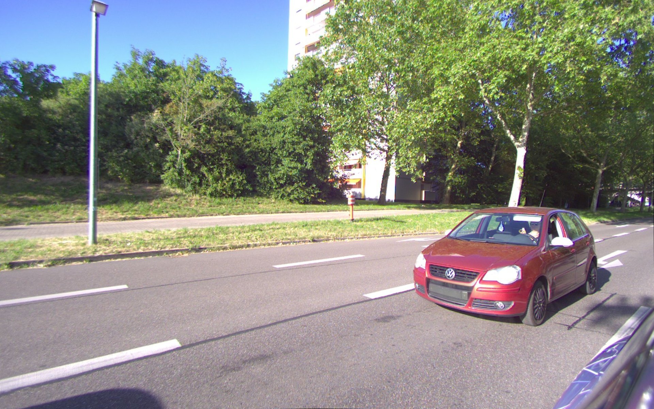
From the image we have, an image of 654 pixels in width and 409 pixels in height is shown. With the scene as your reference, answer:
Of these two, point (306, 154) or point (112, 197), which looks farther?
point (306, 154)

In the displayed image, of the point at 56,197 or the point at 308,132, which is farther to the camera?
the point at 308,132

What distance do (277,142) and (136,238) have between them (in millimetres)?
13445

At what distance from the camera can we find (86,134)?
61.3 ft

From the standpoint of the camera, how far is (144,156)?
19.2 m

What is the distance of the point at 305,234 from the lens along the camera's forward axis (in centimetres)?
1228

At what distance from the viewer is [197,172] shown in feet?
64.9

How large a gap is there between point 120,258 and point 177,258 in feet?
4.62

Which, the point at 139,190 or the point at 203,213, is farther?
the point at 139,190

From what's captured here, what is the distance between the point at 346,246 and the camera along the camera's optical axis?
1091 centimetres

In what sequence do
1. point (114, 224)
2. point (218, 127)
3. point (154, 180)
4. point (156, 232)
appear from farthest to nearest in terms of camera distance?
point (218, 127), point (154, 180), point (114, 224), point (156, 232)

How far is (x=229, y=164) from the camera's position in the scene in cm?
2042

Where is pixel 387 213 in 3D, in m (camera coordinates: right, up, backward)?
(3.83, -0.75, -20.09)

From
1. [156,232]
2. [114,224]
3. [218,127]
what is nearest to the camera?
[156,232]

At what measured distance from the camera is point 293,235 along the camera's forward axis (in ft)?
39.4

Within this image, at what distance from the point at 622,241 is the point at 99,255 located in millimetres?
18103

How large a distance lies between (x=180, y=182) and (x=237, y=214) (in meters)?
4.28

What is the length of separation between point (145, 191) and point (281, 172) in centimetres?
784

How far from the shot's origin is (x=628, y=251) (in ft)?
34.7

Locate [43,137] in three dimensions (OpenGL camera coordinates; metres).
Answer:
(-14.35, 3.10, -17.36)

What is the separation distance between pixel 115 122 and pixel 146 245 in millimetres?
14828

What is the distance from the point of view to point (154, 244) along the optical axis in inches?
366

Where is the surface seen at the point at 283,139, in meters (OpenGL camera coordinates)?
(-2.60, 3.96, -22.70)
